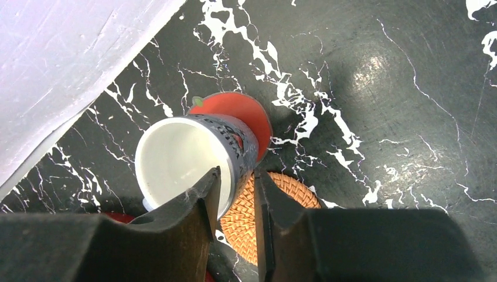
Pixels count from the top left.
What distance separates the woven coaster at x=241, y=222 from the camera? Reply in plain English.
Approximately 246 millimetres.
Tell me which way, left or right, the TCP should go for the red coaster at x=252, y=111. Reply in plain English.
The answer is right.
I want to know the distance between the gripper fingertips and the cup at x=176, y=158. Reply in plain English.
The gap is 48 millimetres.
How far sideways must you move the gripper to be aligned with the woven coaster at x=241, y=222? Reply in plain English.
Close to 1 millimetre to the right.
Along the approach direction, how far is the red coaster at x=252, y=111 past the fingertips? Reply in plain English.
I'd say 83 millimetres.
